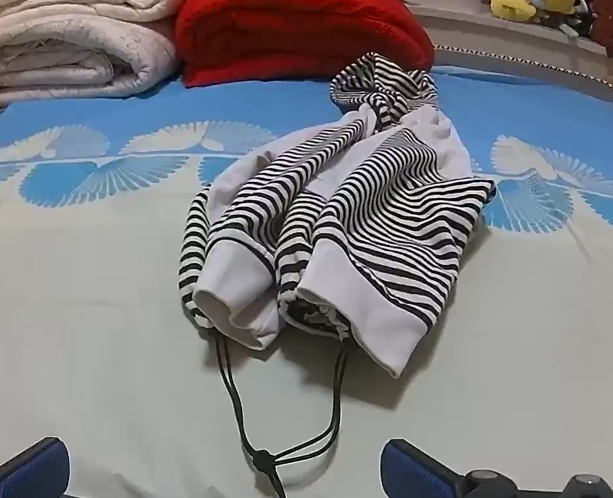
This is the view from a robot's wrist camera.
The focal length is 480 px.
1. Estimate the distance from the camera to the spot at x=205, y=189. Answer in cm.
64.4 centimetres
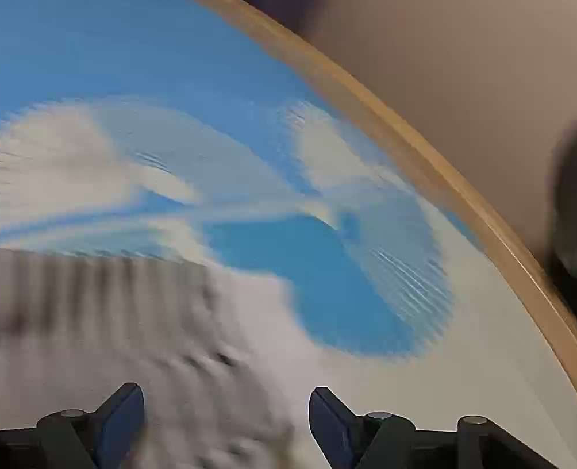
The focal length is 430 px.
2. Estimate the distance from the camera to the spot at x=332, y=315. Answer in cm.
27.3 centimetres
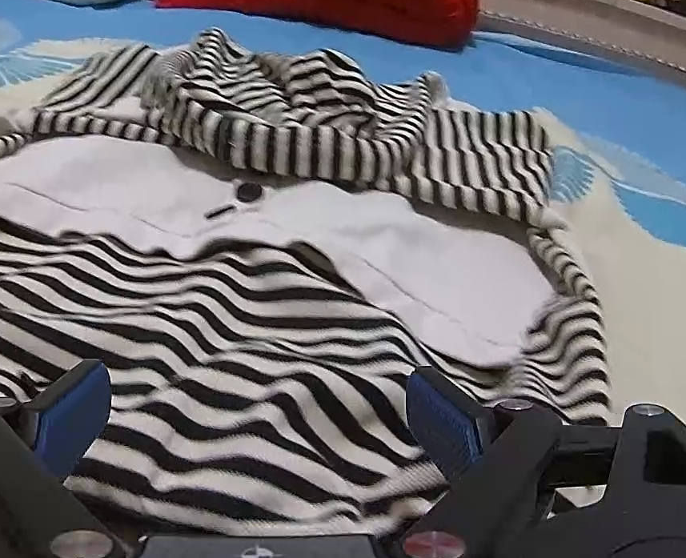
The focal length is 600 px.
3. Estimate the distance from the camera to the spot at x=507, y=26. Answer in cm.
120.7 centimetres
